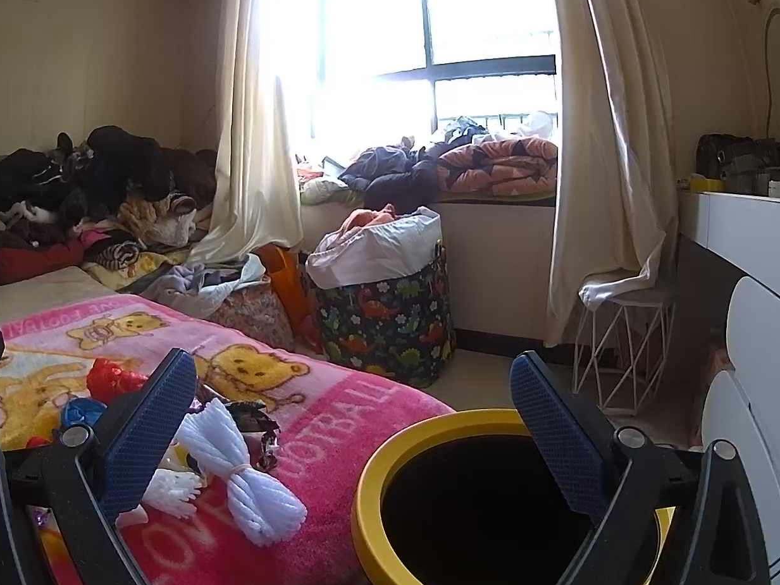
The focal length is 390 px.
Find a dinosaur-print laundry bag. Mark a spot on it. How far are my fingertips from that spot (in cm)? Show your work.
Where the fingertips would meet: at (356, 354), depth ≈ 12.9 cm
Dinosaur-print laundry bag: at (393, 327), depth ≈ 129.5 cm
Forward = object depth - fingertip depth = 129.5 - 12.9 = 116.6 cm
Right of the fingertips ≈ 13.4 cm
Down from the fingertips ≈ 23.5 cm
Straight-line distance = √(forward² + right² + down²) = √(116.6² + 13.4² + 23.5²) = 119.7 cm
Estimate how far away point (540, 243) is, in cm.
136.8
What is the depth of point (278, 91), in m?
1.893
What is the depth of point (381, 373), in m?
1.356
